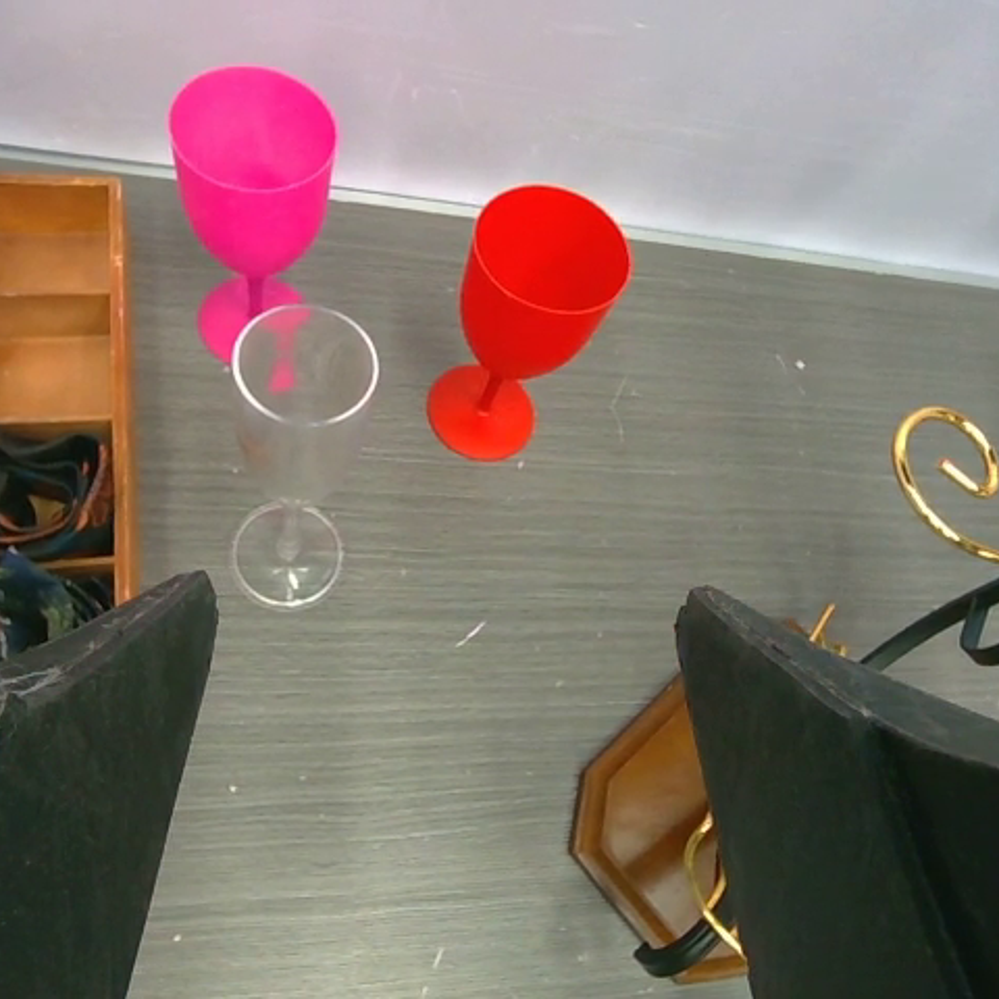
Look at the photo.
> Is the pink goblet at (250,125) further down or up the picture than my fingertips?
up
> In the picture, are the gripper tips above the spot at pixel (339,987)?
yes
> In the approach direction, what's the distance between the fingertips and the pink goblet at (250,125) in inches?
14.1 in
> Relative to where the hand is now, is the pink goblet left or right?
left
